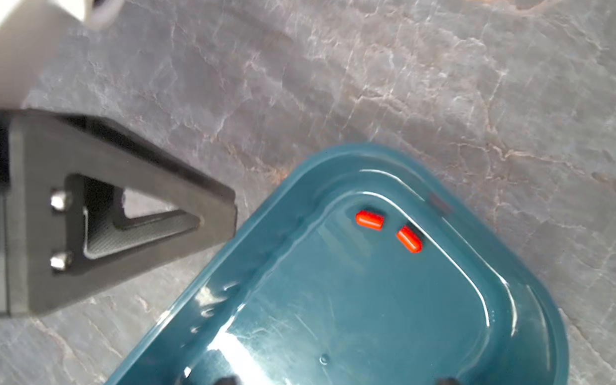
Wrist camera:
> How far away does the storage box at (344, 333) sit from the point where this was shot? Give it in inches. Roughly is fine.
9 in
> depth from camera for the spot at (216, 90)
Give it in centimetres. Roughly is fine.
26 cm
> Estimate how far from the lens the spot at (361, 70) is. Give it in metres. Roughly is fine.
0.24 m
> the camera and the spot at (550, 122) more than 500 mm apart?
No
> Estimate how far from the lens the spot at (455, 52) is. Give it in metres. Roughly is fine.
0.23 m
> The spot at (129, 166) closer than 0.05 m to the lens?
No
